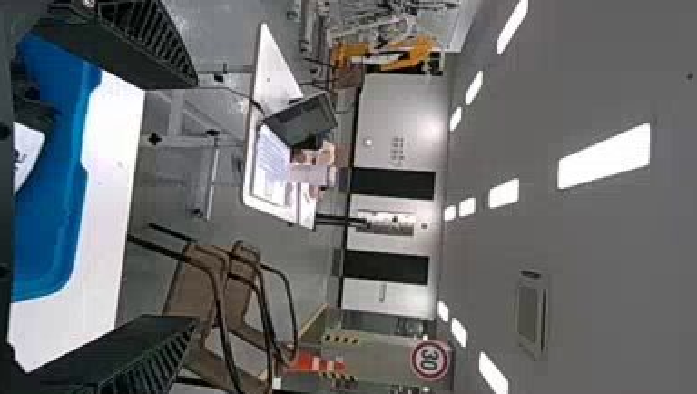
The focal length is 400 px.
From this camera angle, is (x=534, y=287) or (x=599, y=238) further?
(x=534, y=287)

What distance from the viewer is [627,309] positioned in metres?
2.607

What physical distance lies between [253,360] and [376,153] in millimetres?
6072

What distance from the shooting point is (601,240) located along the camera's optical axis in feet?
9.817

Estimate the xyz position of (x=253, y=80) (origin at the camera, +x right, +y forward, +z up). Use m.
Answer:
(-0.298, 1.229, 0.364)

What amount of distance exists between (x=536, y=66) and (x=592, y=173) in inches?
83.40

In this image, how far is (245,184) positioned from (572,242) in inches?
126.80

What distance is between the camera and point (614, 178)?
2.899m

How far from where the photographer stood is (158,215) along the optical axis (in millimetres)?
1977

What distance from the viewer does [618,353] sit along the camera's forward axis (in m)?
2.671

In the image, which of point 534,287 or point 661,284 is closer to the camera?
point 661,284

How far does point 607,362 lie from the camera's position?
2.786 metres

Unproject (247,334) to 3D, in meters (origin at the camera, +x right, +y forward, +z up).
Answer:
(-0.474, 1.840, -0.650)

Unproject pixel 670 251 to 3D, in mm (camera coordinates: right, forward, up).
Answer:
(1853, 2265, -314)

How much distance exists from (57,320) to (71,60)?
29.8 cm

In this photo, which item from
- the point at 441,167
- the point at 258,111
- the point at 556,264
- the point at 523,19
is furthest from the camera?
the point at 441,167

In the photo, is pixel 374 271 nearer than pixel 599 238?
No

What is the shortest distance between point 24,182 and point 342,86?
4.594 m

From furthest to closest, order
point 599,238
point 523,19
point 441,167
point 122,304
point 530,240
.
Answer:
point 441,167 > point 523,19 > point 530,240 > point 599,238 > point 122,304

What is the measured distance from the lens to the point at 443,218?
30.675 feet

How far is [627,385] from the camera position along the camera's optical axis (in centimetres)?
254.1

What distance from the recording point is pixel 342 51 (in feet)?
21.732

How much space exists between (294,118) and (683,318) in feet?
7.653
